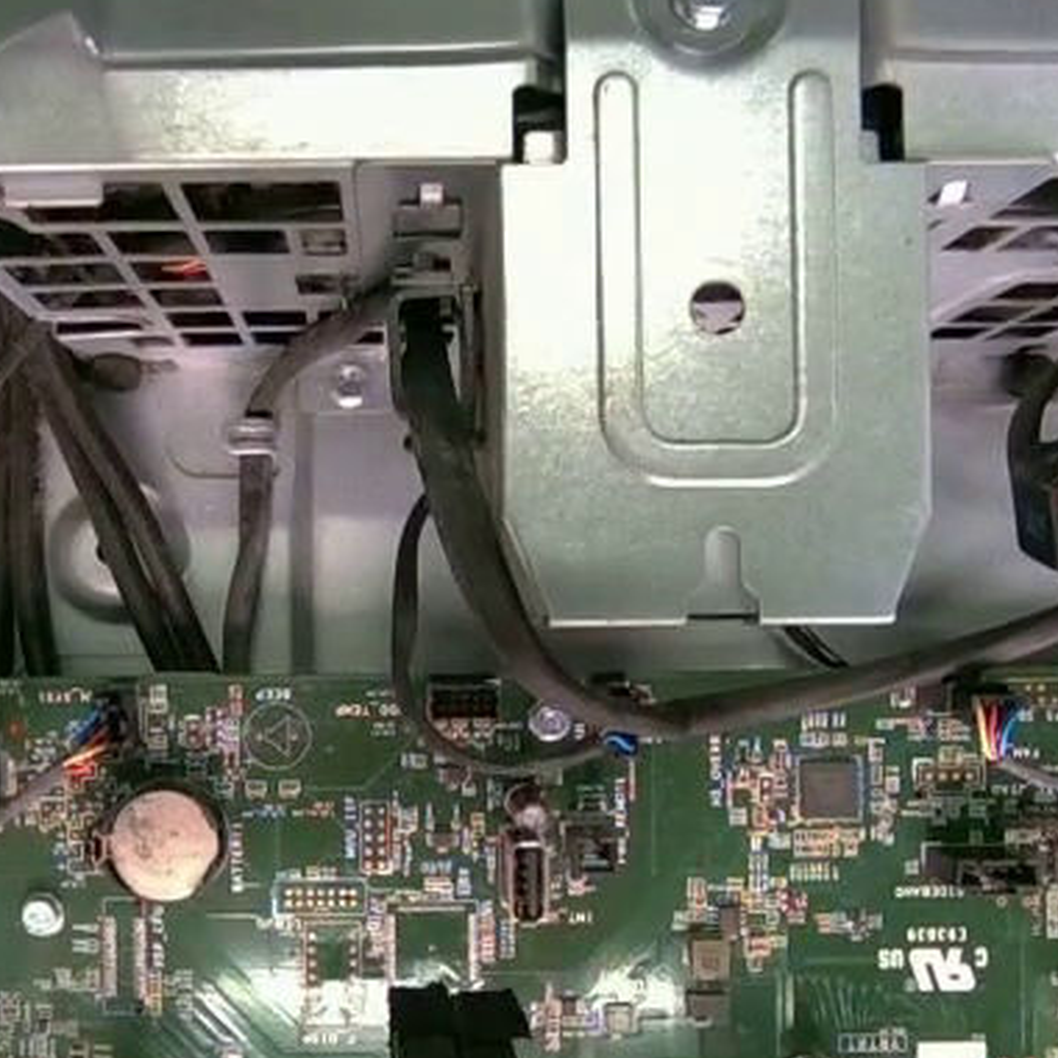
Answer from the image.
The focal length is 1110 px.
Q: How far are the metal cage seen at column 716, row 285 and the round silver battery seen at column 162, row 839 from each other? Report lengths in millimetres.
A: 133 mm.
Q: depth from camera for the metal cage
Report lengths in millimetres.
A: 124 mm.
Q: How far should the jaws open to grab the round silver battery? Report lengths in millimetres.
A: 22 mm.
